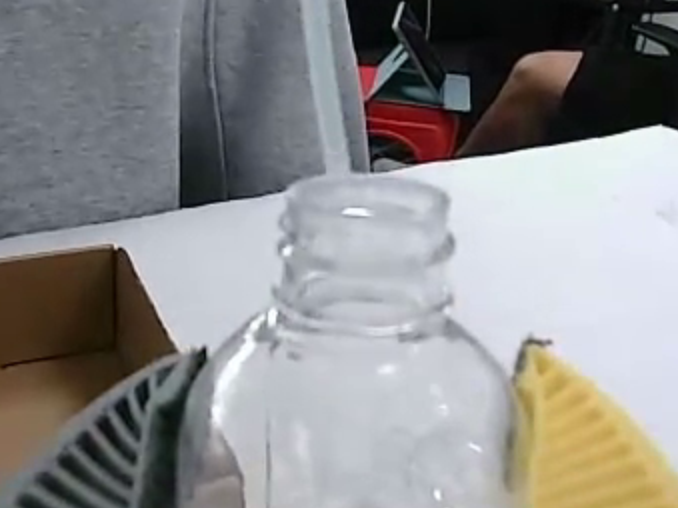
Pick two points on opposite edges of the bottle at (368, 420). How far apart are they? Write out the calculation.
Actual size ~ 3.8 cm
Edge pixels: (184, 417), (516, 423)
Apparent size = sqrt((516 - 184)**2 + (423 - 417)**2) = 332 px
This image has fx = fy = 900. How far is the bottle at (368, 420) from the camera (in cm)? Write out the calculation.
Depth = focal length * actual size / apparent size = 900 * 3.8 / 332 = 10.3 cm
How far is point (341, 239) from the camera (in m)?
0.098
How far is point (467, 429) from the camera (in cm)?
10.1
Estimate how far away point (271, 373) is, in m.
0.101
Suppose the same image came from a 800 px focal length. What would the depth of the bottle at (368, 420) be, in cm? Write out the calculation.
Depth = focal length * actual size / apparent size = 800 * 3.8 / 332 = 9.2 cm
